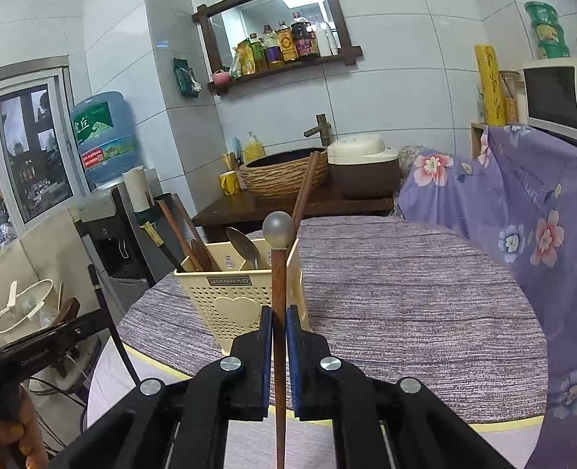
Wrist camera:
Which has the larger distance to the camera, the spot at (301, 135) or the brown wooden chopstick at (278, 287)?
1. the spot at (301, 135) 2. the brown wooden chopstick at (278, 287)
1.
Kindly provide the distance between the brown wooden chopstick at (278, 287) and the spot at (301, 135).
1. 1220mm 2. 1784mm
1.
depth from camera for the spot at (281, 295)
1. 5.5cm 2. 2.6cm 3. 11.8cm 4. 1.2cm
3.
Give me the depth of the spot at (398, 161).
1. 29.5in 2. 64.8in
1.
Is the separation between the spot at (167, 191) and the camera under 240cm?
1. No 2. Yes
2.
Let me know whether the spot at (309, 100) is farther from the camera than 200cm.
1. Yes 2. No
2.
